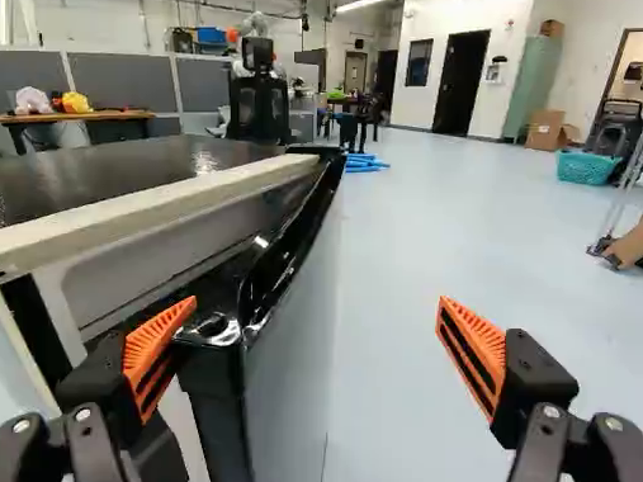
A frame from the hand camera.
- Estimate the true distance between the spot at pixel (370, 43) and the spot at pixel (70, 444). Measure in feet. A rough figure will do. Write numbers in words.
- thirty feet
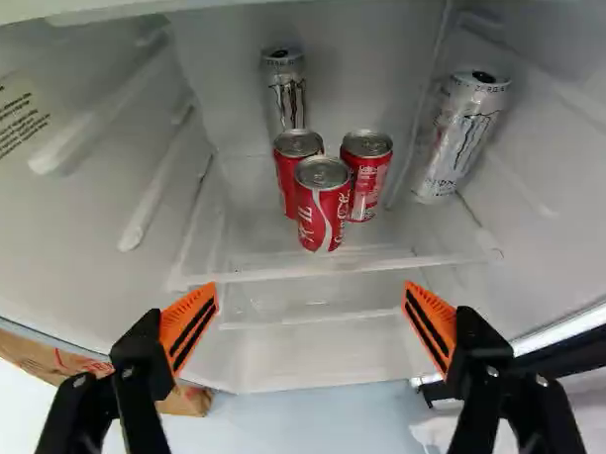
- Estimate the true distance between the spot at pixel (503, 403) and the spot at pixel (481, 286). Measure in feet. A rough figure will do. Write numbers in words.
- one foot
